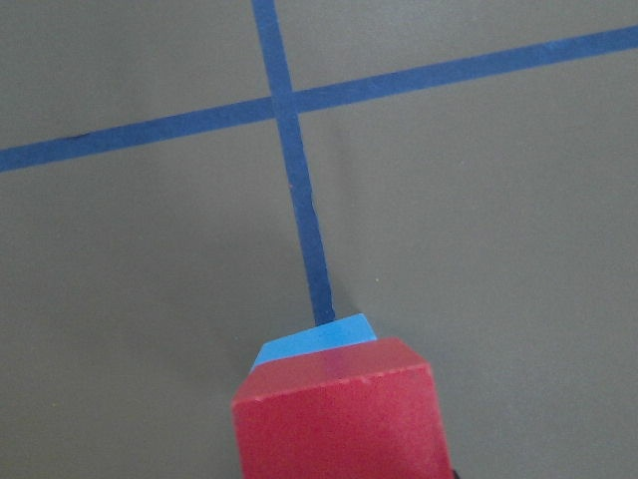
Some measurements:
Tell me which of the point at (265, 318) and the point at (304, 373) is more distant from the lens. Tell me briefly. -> The farther one is the point at (265, 318).
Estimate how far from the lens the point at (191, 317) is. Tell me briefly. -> 0.211m or so.
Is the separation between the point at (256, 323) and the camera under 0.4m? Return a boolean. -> True
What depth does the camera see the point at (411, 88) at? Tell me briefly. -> Close to 0.208m.
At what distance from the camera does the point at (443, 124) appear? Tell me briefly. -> 0.209m or so.
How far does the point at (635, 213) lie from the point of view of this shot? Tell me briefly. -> 0.210m from the camera.
